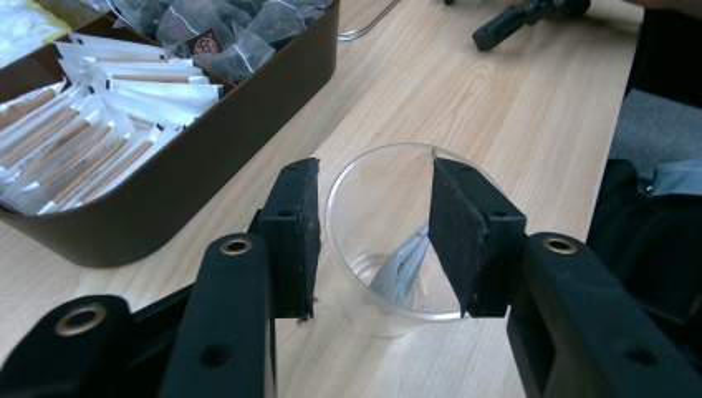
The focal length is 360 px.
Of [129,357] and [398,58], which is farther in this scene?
[398,58]

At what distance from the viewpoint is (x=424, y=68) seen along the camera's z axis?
0.31 meters

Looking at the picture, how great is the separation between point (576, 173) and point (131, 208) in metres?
0.29

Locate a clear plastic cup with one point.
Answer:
(389, 249)

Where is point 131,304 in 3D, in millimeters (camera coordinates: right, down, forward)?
(-118, 57, 193)

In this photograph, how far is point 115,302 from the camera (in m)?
0.06

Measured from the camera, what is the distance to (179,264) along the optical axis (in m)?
0.21

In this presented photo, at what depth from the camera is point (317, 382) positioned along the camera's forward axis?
18.0cm

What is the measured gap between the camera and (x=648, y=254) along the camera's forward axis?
0.891 feet

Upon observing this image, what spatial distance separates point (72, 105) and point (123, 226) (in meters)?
0.08

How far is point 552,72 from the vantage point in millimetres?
326

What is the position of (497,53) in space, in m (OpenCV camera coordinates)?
(0.138, -0.135, 0.332)

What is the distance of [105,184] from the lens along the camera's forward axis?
171 mm

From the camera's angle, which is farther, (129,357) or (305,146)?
(305,146)

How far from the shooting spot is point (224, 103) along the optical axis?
192 millimetres

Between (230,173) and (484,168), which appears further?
(484,168)

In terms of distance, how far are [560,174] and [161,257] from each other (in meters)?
0.28

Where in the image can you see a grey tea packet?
(401, 269)

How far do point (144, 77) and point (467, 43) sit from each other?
0.28m
